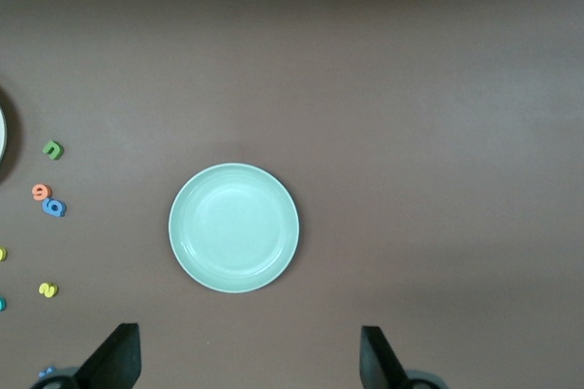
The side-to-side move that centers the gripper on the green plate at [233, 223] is 6 cm to the left.
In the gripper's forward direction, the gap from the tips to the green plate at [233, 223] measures 43 cm.
